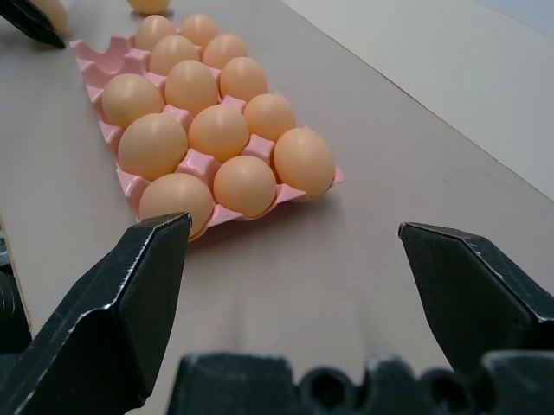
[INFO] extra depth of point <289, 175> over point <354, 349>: 0.043 m
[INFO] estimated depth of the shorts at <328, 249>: Not visible
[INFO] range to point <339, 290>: 0.199 m
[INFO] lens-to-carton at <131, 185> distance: 0.202 m
